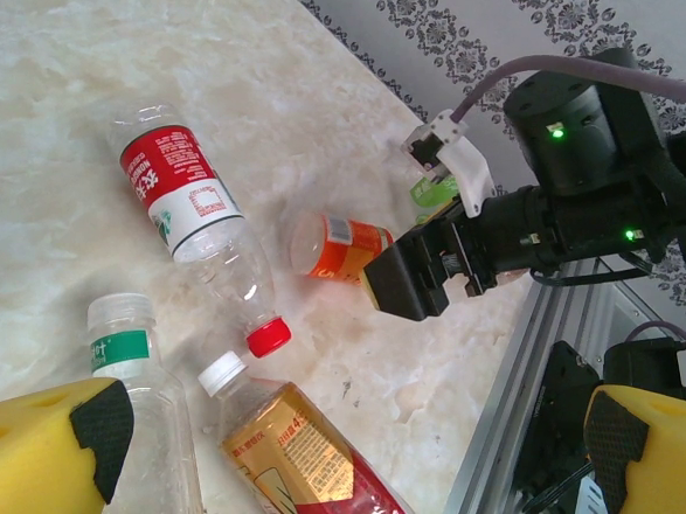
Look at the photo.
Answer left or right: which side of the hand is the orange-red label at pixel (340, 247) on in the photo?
left
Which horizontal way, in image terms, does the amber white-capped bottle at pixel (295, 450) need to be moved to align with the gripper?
right
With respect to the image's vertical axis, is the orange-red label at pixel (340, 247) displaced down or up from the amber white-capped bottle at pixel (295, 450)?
up
